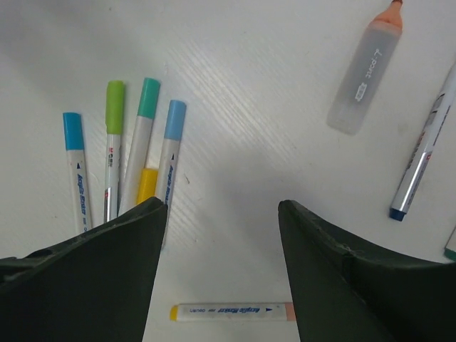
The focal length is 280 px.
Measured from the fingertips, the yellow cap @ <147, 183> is 9 cm away.
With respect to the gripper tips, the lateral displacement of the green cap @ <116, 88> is 8 cm left.
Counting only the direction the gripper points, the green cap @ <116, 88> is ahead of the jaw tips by 10 cm.
